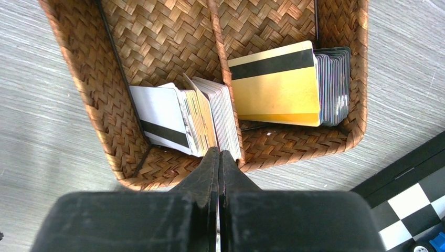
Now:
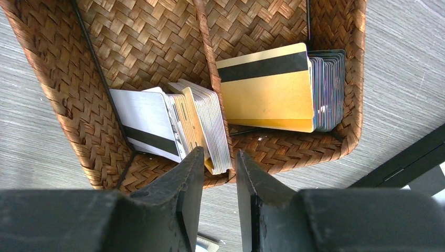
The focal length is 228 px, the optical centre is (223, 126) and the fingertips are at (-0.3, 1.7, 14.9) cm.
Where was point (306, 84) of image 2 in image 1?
[312, 80]
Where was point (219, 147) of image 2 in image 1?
[229, 140]
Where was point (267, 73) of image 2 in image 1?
[276, 70]
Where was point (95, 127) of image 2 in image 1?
[116, 119]
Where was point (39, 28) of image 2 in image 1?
[72, 29]
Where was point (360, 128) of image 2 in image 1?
[365, 122]
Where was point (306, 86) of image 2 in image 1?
[312, 82]
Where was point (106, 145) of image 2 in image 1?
[126, 136]
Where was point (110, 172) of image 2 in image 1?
[129, 161]
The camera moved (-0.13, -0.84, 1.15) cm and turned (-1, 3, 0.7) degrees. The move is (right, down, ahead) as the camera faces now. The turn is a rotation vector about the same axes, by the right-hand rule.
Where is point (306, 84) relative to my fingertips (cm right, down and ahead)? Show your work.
Match in image 1: (312, 80)
Lens distortion: small
Without the rotation = (312, 80) rotated by (1, -3, -0.7) degrees = (298, 76)
Disparity in x = 298 - 306 = -8 px, too small to triangulate
Estimated depth ≈ 15.2 cm
Right of the camera = (x - centre x) · depth / focal length = (306 - 223) · 15.2 / 228 = 5.5 cm
Down from the camera = (y - centre y) · depth / focal length = (84 - 126) · 15.2 / 228 = -2.8 cm
From the fingertips = (right, down, depth) - fingertips = (5.5, -2.8, 15.2) - (-0.3, 1.7, 14.9) = (5.8, -4.5, 0.3) cm
Between the fingers? no
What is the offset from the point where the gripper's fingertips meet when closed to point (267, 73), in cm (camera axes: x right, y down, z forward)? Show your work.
Match in image 1: (276, 70)
Lens distortion: small
Without the rotation = (276, 70) rotated by (1, -3, -0.7) degrees = (263, 66)
Disparity in y = 66 - 73 = -7 px, too small to triangulate
Estimated depth ≈ 16.8 cm
Right of the camera = (x - centre x) · depth / focal length = (267 - 223) · 16.8 / 228 = 3.2 cm
Down from the camera = (y - centre y) · depth / focal length = (73 - 126) · 16.8 / 228 = -3.9 cm
From the fingertips = (right, down, depth) - fingertips = (3.2, -3.9, 16.8) - (-0.3, 1.7, 14.9) = (3.5, -5.6, 1.9) cm
Between the fingers? no
